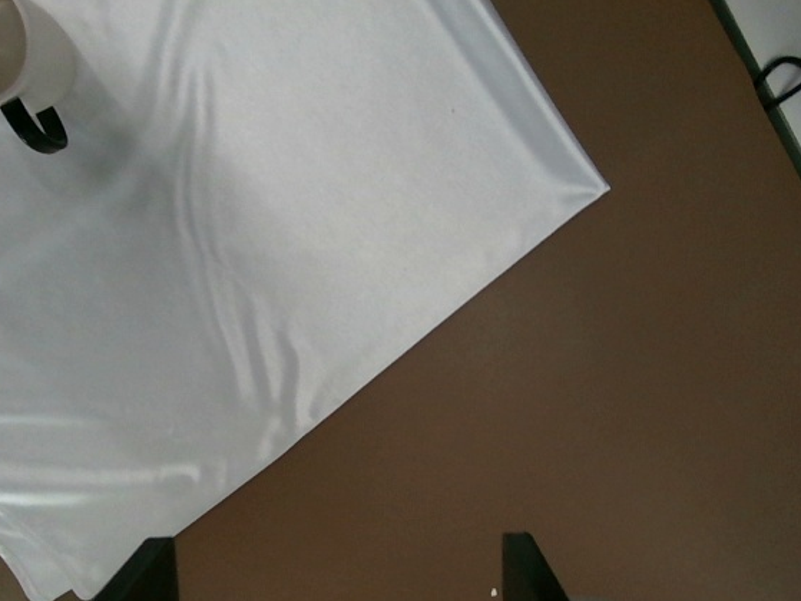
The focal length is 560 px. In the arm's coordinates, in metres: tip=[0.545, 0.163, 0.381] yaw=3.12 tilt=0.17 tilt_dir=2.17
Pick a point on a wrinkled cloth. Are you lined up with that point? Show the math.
Wrinkled cloth: pixel (293, 177)
Going straight down, the gripper lands at: (322, 303)
Offset right in the image ~ -0.024 m
Offset up in the image ~ 0.118 m
Image right, in the arm's axes = (cos(yaw), sin(yaw)) = (cos(3.12), sin(3.12)) = (-1.000, 0.022)
Image up, in the arm's axes = (-sin(yaw), cos(yaw)) = (-0.022, -1.000)
Move = offset right * image right + offset up * image up = -0.024 * (-1.000, 0.022) + 0.118 * (-0.022, -1.000) = (0.021, -0.119) m
Target = tip + move = (0.545, 0.163) + (0.021, -0.119) = (0.566, 0.044) m
Distance to move = sqrt(0.021**2 + (-0.119)**2) = 0.121 m
Lined up (within 0.02 m)? 0.121 >= 0.02, so no
